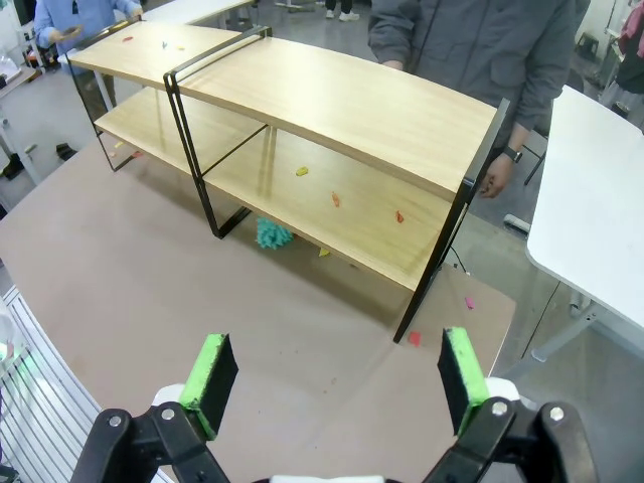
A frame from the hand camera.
By my estimate, point (x=501, y=290) is 1.47 metres from the camera.
In camera coordinates, the shelves at (x=342, y=106) have a depth of 0.40 metres.
As the crow flies, point (x=58, y=360) to the shelves at (x=342, y=106) is 0.66 metres.
In this photo, of point (x=196, y=179) and point (x=164, y=455), the more distant one is point (x=196, y=179).
Measured from the camera, point (x=123, y=253) is 0.69 metres away.
Point (x=123, y=253) and point (x=173, y=438) are 0.72 metres apart.
Relative to the camera, point (x=58, y=360) is deeper than point (x=173, y=438) by 0.46 metres.
